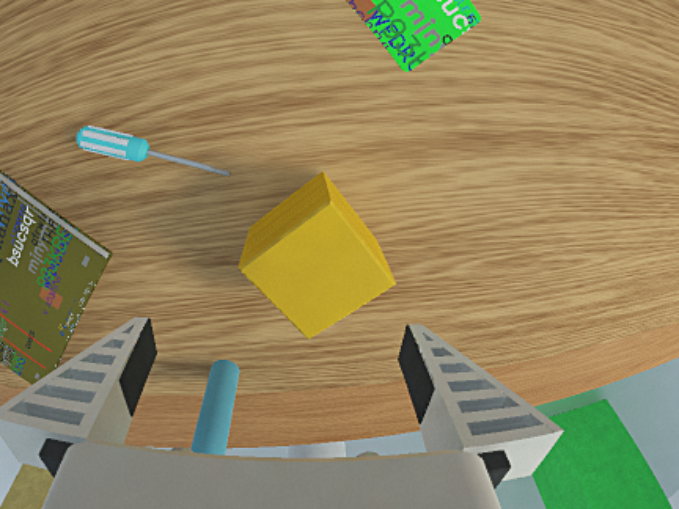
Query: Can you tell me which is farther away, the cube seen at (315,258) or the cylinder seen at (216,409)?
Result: The cylinder
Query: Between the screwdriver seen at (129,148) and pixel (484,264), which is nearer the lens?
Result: The screwdriver seen at (129,148)
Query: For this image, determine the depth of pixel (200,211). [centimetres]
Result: Around 19.7 centimetres
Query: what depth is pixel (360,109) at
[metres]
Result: Around 0.183 metres
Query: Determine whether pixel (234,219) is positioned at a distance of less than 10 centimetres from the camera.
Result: No
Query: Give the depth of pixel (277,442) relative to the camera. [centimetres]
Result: Around 28.7 centimetres
